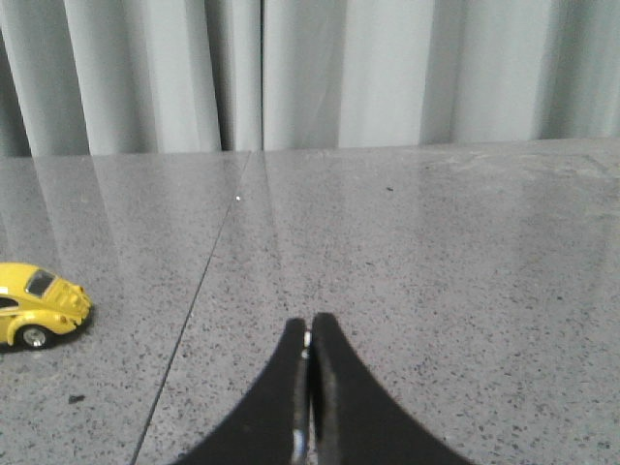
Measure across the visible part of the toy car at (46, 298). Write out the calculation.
True size: about 4.5 cm
Edges: (46, 270), (46, 346)
Size in the image = 346 - 270 = 76 px
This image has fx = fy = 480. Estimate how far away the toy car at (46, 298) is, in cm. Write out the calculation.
Depth = focal length * true size / size in the image = 480 * 4.5 / 76 = 28.4 cm
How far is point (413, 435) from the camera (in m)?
0.066
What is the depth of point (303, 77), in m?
0.668
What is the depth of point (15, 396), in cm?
24.2
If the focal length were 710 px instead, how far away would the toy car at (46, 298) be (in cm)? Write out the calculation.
Depth = focal length * true size / size in the image = 710 * 4.5 / 76 = 42.0 cm
